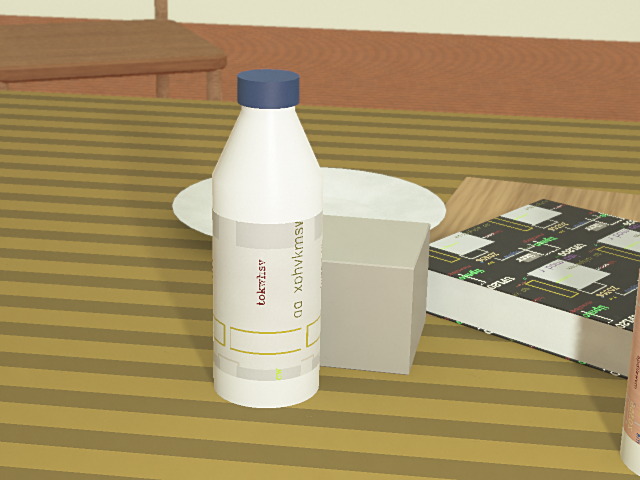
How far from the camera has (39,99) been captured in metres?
1.273

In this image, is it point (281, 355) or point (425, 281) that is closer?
point (281, 355)

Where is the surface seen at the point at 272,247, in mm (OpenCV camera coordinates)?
(-23, 4, 614)

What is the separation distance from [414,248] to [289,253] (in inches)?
3.85

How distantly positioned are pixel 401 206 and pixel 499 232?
125 mm

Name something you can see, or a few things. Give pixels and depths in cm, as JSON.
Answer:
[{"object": "bottle", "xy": [267, 249], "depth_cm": 61.4}]

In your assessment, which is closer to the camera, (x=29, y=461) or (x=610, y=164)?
(x=29, y=461)

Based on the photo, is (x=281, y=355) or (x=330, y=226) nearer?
(x=281, y=355)

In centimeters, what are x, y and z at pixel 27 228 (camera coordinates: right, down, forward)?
(-20.5, -0.8, 89.8)

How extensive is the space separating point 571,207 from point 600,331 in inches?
7.84

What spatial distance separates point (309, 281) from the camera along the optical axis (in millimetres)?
630

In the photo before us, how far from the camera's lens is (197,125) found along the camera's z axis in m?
1.186

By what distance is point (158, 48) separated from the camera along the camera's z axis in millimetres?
2350

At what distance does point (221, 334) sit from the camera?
2.102ft

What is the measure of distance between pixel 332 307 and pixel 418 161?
16.78 inches

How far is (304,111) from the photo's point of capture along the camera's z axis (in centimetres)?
124.7

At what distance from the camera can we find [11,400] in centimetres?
64.4

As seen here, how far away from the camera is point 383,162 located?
1078 millimetres
